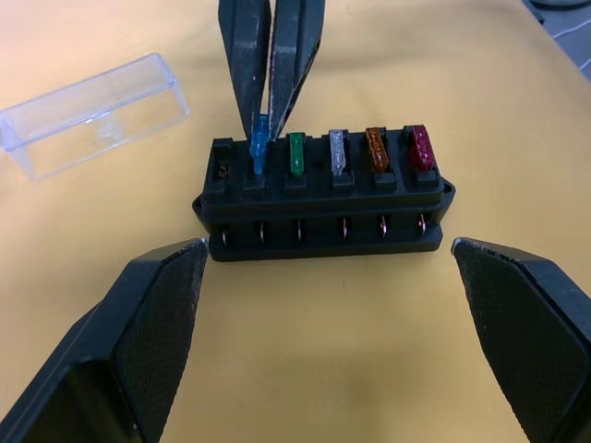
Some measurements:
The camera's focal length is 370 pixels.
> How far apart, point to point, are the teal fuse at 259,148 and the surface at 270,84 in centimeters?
They're about 2.3 cm apart.
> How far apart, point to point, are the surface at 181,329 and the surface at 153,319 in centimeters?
Somewhere around 1.5 cm.
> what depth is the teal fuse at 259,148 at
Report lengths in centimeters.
Estimated at 13.3 cm.
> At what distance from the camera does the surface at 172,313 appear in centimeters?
The surface at 172,313 sits about 7.6 cm away.
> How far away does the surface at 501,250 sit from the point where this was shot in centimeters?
The depth is 8.4 cm.
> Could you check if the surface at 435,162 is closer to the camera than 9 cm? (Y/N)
N
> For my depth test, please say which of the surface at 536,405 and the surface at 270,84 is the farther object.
My answer is the surface at 270,84.
